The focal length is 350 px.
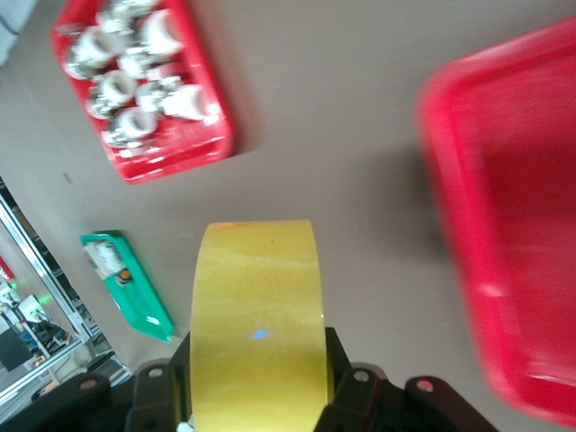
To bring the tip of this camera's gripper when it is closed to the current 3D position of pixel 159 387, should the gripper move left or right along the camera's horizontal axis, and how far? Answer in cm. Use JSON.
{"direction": "left", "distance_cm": 3.0}

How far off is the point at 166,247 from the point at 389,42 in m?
0.598

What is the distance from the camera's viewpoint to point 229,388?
0.407ft

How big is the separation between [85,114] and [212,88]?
0.412m

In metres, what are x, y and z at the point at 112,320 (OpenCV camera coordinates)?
(-0.687, 0.401, 1.340)

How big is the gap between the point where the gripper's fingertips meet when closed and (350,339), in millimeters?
364

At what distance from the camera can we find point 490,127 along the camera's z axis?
26.4cm

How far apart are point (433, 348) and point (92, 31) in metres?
0.599

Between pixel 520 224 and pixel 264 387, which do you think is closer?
pixel 264 387

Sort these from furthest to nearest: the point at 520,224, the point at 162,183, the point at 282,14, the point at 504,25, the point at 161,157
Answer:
the point at 162,183
the point at 161,157
the point at 282,14
the point at 520,224
the point at 504,25

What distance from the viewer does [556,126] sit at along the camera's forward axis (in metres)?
0.240

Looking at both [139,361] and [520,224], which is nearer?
[520,224]

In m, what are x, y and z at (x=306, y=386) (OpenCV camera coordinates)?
(0.006, 0.061, 0.124)

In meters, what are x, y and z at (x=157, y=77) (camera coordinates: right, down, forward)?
(-0.164, -0.171, 0.425)

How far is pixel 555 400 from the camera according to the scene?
0.319 meters

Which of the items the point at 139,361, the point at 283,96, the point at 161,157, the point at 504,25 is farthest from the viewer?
the point at 139,361

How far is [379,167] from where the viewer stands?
1.114 feet

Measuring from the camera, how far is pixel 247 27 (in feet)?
1.170

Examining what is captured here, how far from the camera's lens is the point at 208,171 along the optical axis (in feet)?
1.686

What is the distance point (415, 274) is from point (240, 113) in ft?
0.894

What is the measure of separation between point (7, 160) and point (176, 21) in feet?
3.896

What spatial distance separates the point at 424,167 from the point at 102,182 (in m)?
0.716

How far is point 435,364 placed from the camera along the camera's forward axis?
416 millimetres

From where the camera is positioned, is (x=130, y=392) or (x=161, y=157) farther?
(x=161, y=157)

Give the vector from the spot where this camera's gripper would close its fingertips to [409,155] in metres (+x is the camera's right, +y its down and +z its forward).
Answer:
(0.119, -0.116, 0.152)

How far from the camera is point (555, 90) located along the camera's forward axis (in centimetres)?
23.1

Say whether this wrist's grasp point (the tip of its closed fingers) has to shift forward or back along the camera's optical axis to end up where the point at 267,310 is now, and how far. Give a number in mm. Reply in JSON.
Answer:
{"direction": "back", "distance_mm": 31}
